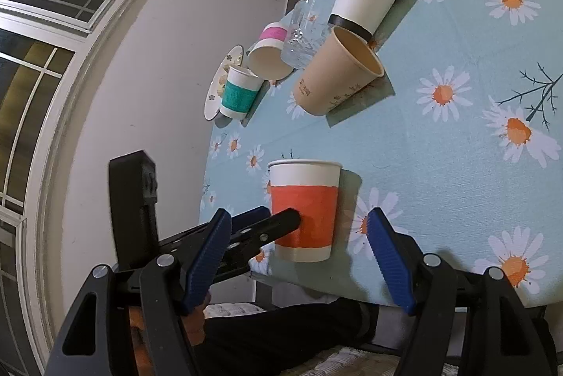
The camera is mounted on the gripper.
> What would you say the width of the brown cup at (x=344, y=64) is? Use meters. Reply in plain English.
To fit around the brown cup at (x=344, y=64), the fingers should spread 0.057m.
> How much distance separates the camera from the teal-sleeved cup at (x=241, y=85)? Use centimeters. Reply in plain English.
The estimated depth of the teal-sleeved cup at (x=241, y=85) from the camera is 41.7cm.
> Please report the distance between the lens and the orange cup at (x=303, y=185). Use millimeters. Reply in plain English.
Seen from the camera, the orange cup at (x=303, y=185) lies at a depth of 204mm.
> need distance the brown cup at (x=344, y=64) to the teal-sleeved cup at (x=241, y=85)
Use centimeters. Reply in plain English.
The segment joining the brown cup at (x=344, y=64) and the teal-sleeved cup at (x=241, y=85) has a length of 25.5cm.
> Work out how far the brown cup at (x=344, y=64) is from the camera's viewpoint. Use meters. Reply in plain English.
The estimated depth of the brown cup at (x=344, y=64) from the camera is 0.210m.
